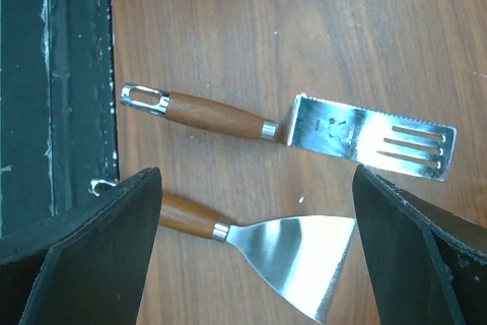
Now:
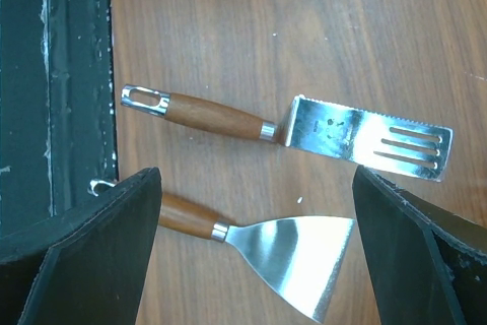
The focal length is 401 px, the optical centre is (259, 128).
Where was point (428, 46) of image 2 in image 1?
[431, 43]
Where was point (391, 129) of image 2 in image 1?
[393, 128]
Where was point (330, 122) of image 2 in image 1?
[332, 121]
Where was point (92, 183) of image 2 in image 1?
[93, 182]
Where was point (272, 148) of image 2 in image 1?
[273, 147]
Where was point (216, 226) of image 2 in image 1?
[217, 226]
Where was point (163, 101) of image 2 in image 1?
[164, 100]
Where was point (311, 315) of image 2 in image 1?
[313, 315]
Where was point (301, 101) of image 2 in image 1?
[303, 99]
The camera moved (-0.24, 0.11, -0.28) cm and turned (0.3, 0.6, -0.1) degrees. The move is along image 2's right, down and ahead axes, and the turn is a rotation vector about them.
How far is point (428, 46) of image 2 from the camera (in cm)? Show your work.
Same point in image 1: (431, 43)
Lens distortion: small
Without the rotation = (431, 43) rotated by (-0.3, -0.6, 0.1) degrees = (426, 46)
Disparity in x = 426 - 428 = -2 px, too small to triangulate
Estimated depth ≈ 35.2 cm
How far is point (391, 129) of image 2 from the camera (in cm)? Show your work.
Same point in image 1: (393, 128)
Lens distortion: small
Without the rotation = (393, 128) rotated by (-0.3, -0.6, 0.1) degrees = (388, 130)
Disparity in x = 388 - 391 = -3 px, too small to triangulate
Estimated depth ≈ 34.4 cm
